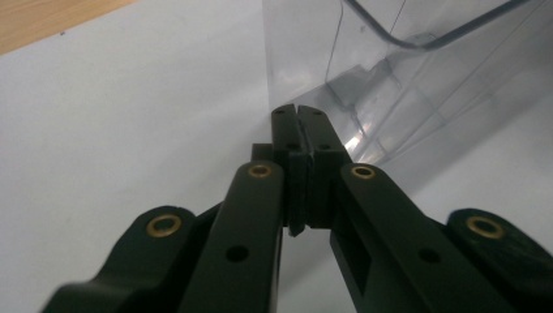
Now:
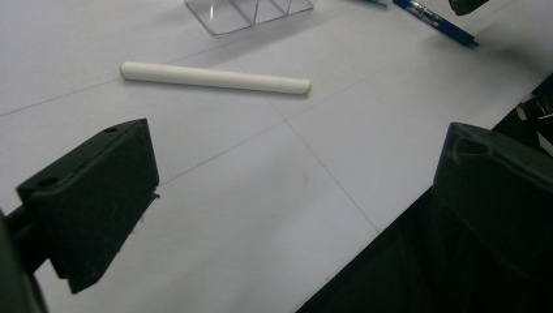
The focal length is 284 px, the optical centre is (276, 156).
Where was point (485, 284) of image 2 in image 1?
out of view
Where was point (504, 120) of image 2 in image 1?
out of view
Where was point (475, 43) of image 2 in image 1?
out of view
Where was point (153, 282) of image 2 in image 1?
out of view
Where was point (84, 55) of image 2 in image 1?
out of view
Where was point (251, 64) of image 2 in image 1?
out of view
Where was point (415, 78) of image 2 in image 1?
out of view
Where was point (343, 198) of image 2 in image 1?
out of view
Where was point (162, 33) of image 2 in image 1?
out of view
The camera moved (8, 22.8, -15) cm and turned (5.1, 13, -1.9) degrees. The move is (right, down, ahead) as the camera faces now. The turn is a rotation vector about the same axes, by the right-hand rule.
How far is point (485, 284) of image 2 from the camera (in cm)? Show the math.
Match in image 1: out of view, so can't triangulate
Depth ≈ 19.4 cm
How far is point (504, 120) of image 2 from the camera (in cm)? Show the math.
Match in image 1: out of view, so can't triangulate
Depth ≈ 29.0 cm
